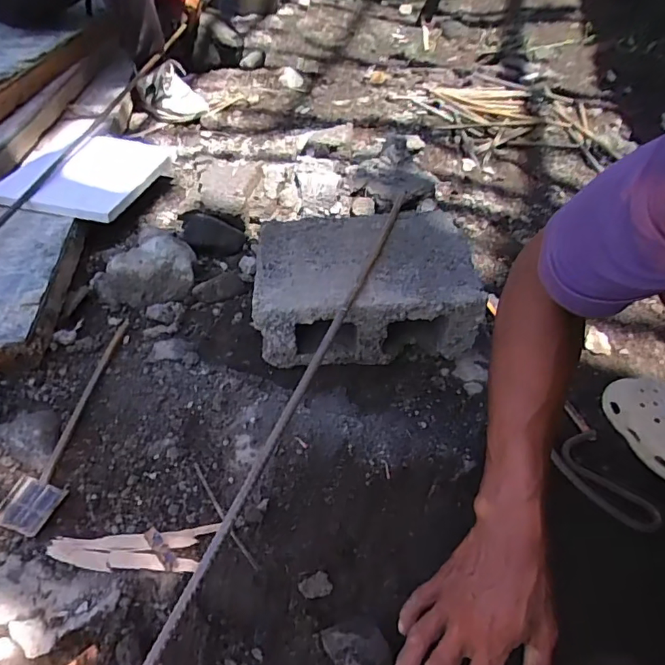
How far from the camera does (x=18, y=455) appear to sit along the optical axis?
615 millimetres

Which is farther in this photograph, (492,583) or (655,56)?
(655,56)

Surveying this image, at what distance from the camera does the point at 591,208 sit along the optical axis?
383 millimetres

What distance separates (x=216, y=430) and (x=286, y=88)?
1149mm

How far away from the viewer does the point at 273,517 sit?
0.544 metres

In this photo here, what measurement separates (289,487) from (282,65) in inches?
55.36

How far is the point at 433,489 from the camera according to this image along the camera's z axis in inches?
22.64

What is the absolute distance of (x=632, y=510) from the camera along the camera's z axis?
581 millimetres

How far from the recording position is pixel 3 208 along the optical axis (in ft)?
2.891

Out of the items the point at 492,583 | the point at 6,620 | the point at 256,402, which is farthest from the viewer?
the point at 256,402

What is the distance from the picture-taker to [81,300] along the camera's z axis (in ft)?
2.578

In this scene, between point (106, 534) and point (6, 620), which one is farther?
point (106, 534)

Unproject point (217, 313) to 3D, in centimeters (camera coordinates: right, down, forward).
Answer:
(-17.3, -2.9, 76.2)

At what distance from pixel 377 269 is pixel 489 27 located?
64.70 inches

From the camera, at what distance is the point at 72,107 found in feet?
3.887

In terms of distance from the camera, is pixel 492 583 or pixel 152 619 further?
pixel 152 619

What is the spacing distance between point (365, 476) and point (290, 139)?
854 mm

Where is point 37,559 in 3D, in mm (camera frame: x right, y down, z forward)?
(-308, 237, 530)

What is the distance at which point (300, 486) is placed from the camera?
1.863ft

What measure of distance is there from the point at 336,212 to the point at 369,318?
359mm

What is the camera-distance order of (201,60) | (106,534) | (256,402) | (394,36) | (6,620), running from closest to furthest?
(6,620)
(106,534)
(256,402)
(201,60)
(394,36)

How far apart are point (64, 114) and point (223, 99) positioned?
16.60 inches

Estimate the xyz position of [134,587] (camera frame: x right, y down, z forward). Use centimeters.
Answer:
(-19.9, 25.5, 50.9)
